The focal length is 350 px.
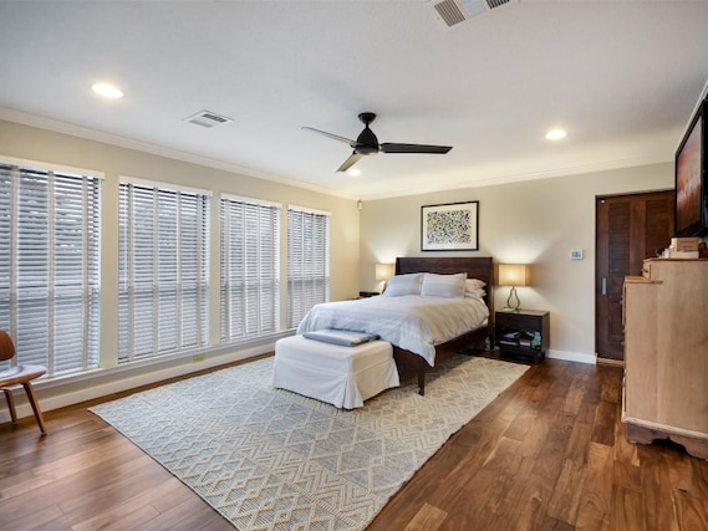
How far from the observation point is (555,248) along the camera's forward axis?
4644 millimetres

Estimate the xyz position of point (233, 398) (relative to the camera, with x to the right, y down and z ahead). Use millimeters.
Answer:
(-1141, 1263, 3382)

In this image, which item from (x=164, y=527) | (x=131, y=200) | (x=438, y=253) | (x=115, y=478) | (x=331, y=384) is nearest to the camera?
(x=164, y=527)

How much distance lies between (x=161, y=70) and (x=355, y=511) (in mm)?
2938

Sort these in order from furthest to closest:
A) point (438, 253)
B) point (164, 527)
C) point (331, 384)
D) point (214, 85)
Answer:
1. point (438, 253)
2. point (331, 384)
3. point (214, 85)
4. point (164, 527)

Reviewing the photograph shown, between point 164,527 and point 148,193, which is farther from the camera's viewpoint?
point 148,193

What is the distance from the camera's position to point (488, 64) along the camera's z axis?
2.26 m

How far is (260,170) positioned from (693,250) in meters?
4.61

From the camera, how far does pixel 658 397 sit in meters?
2.37

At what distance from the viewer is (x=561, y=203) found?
4596 mm

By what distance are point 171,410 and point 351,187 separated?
163 inches

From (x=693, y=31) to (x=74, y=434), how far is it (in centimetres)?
485

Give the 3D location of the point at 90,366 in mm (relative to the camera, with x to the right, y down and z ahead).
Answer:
(-2549, 976, 3484)

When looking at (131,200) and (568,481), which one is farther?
(131,200)

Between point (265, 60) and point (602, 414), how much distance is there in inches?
148

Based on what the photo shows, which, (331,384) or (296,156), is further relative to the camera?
(296,156)

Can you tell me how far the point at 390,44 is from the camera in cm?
207

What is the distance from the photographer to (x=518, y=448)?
242cm

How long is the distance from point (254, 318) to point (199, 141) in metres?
2.39

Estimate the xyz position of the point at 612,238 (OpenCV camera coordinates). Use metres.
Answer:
(3.22, -0.34, 4.32)

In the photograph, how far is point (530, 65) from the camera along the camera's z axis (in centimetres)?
227

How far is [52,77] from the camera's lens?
2500 millimetres

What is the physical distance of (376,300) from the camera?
480 cm
